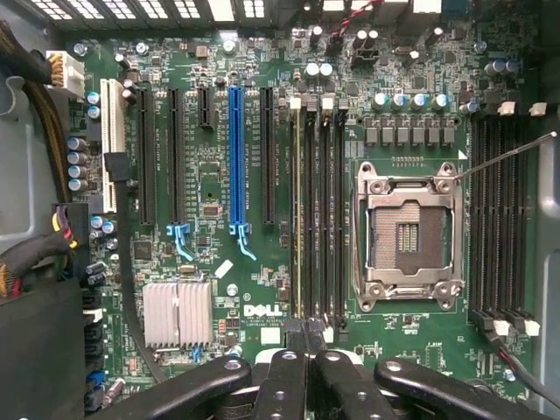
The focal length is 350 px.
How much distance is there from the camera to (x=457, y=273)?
0.784ft

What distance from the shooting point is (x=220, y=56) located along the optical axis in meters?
0.23

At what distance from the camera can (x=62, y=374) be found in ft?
0.64

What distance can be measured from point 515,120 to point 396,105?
0.08 m

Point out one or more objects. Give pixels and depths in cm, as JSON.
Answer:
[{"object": "socket", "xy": [408, 232], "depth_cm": 23.7}]

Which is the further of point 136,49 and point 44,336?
point 136,49

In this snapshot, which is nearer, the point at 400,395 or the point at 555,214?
the point at 400,395

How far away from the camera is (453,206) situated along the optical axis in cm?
23.7

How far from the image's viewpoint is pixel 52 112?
0.21 m

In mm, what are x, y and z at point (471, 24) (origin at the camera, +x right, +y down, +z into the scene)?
(132, -130, 234)

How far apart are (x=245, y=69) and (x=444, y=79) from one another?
137 millimetres

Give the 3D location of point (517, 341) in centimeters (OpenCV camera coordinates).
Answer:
(17.1, 9.2, 24.5)

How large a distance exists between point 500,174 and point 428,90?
0.252ft

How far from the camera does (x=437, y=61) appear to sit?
0.23 meters

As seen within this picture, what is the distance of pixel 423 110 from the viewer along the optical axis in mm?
236

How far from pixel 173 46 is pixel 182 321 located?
0.19m

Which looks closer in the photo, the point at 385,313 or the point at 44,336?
the point at 44,336

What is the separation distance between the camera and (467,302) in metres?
0.24
